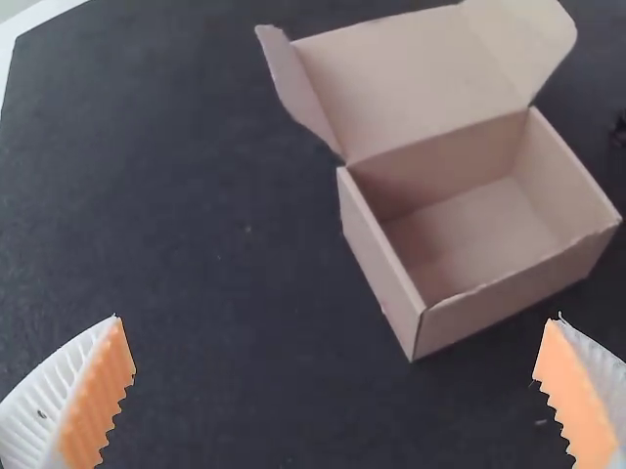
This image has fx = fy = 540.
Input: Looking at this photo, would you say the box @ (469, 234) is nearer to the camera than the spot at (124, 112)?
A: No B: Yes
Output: B
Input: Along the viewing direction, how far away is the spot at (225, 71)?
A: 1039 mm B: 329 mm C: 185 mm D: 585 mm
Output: D
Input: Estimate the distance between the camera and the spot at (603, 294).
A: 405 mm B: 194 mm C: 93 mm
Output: A
